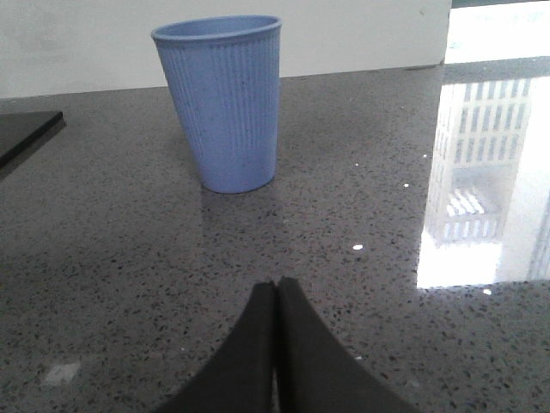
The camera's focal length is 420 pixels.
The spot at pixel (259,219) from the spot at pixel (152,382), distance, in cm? About 11.9cm, straight-line.
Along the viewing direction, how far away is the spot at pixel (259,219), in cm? Depth: 26.5cm.
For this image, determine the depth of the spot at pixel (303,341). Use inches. It's 3.2in away.
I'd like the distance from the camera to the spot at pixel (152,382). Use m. Somewhere near 0.169m.
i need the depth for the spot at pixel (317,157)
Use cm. Roughly 33.9cm.
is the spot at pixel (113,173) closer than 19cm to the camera No
